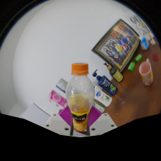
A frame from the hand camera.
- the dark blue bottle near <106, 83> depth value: 40.4 cm
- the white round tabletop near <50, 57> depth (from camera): 60.5 cm
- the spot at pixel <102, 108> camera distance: 42.2 cm
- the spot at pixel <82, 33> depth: 48.5 cm
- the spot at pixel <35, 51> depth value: 58.5 cm
